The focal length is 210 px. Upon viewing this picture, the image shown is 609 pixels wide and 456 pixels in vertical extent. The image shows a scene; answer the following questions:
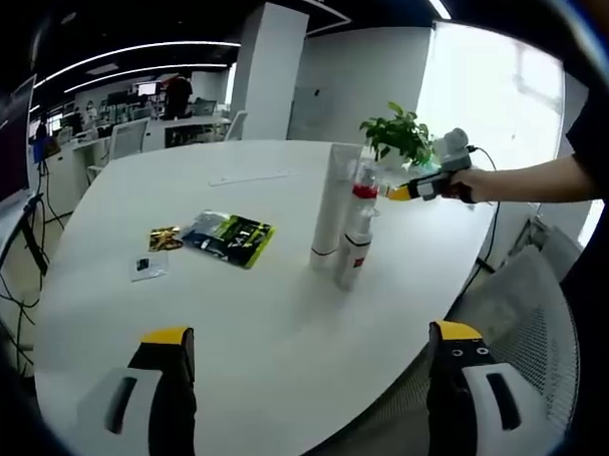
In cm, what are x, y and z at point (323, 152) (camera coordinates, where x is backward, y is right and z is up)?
(-106.0, 9.8, 39.3)

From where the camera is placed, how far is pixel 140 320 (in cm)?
18.6

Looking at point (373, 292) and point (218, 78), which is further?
point (218, 78)

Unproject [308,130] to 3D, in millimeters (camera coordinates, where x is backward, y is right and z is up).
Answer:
(-3494, 61, 1726)

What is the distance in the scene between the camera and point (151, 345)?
6.9 cm

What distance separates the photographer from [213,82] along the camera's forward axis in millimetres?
4158

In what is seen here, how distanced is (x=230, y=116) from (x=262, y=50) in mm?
1193

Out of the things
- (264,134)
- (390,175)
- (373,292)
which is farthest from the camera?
(264,134)

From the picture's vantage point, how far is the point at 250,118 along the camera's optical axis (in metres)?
2.652

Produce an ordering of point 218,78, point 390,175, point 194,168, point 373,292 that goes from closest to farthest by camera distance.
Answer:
point 373,292, point 194,168, point 390,175, point 218,78

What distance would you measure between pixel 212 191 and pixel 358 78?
3.039 meters

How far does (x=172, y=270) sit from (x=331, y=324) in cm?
23.9

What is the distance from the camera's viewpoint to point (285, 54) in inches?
90.40

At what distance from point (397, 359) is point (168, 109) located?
14.112ft

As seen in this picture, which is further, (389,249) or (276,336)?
(389,249)

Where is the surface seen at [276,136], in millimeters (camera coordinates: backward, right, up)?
(-3049, -441, 1406)

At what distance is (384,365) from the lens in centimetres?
19.5

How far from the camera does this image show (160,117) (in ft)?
8.123

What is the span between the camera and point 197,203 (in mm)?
438

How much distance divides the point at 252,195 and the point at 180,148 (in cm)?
65.1

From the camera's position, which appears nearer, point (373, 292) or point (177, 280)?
point (177, 280)

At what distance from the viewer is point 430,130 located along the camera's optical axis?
2002mm

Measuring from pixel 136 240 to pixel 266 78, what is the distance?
9.827 ft
